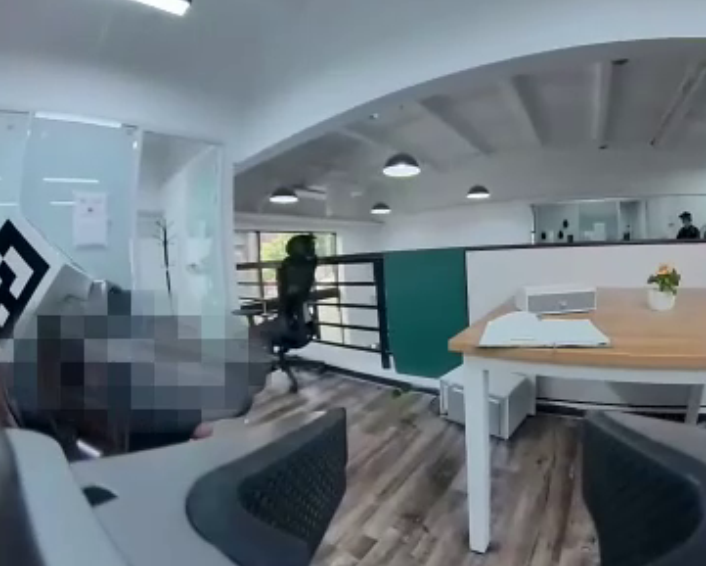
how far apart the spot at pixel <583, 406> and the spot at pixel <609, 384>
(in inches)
Just about 7.7 inches.
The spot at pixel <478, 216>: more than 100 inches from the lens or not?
yes
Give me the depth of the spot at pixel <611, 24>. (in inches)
Estimated at 35.0 inches.
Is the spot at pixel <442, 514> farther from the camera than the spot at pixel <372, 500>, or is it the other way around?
It's the spot at pixel <372, 500>.
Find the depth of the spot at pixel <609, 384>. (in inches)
Somewhere near 44.7 inches.
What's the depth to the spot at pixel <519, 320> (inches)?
Maybe 28.4 inches.
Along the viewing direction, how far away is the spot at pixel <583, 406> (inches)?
It's roughly 48.7 inches from the lens.
